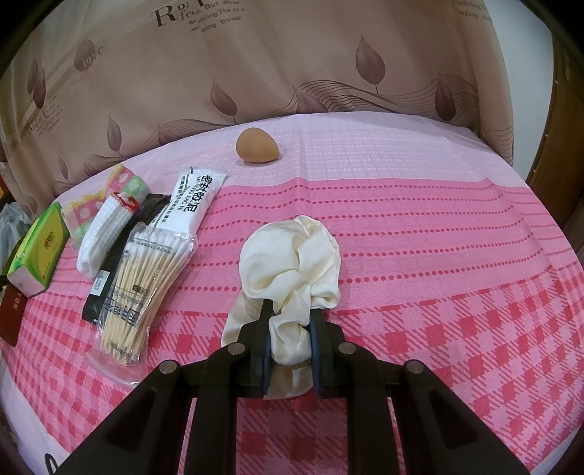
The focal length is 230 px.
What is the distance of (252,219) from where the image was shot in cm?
18.3

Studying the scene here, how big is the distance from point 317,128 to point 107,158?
487 mm

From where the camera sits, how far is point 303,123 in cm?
31.0

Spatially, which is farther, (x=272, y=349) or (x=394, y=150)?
(x=394, y=150)

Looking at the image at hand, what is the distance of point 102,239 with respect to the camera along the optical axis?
14.2cm

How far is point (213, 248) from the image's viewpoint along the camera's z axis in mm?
169

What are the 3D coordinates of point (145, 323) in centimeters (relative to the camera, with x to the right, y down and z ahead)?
(-9.4, 5.0, 11.8)

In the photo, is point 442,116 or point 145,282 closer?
point 145,282

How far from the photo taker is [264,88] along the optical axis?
29.3cm

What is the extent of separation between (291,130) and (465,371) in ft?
1.108

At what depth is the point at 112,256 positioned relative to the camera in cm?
15.7

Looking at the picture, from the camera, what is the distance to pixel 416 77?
0.264 metres

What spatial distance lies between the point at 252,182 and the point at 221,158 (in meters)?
0.091

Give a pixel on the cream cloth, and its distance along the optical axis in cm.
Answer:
(292, 263), 10.7 cm

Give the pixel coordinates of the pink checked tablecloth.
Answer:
(437, 274)

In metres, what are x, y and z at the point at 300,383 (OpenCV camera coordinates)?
(0.004, 0.062, 0.089)

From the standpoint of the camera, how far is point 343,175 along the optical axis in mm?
211

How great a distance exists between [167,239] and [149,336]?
71 mm

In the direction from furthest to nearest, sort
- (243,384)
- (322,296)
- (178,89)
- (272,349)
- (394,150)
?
(178,89) → (394,150) → (322,296) → (272,349) → (243,384)
